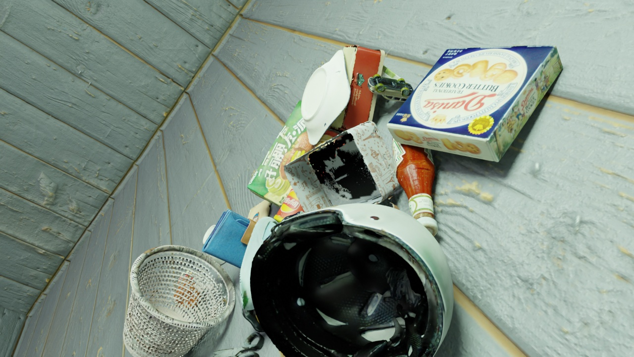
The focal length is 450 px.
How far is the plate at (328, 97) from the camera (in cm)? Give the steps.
Edges: (340, 49), (312, 144)
True size ≈ 20.1 cm
Apparent size = √((340 - 312)² + (144 - 49)²) = 99 px
Distance = focal length · true size / apparent size = 450 · 20.1 / 99 = 91.4 cm
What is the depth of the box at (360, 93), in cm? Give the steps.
Edges: (355, 45), (342, 130)
True size ≈ 17.4 cm
Apparent size = √((355 - 342)² + (130 - 45)²) = 86 px
Distance = focal length · true size / apparent size = 450 · 17.4 / 86 = 91.0 cm
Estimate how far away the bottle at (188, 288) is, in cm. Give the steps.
Edges: (186, 273), (186, 308)
True size ≈ 8.9 cm
Apparent size = 308 - 273 = 35 px
Distance = focal length · true size / apparent size = 450 · 8.9 / 35 = 114.4 cm
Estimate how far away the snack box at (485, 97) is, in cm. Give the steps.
Edges: (388, 129), (557, 50)
True size ≈ 27.2 cm
Apparent size = √((557 - 388)² + (129 - 50)²) = 187 px
Distance = focal length · true size / apparent size = 450 · 27.2 / 187 = 65.5 cm
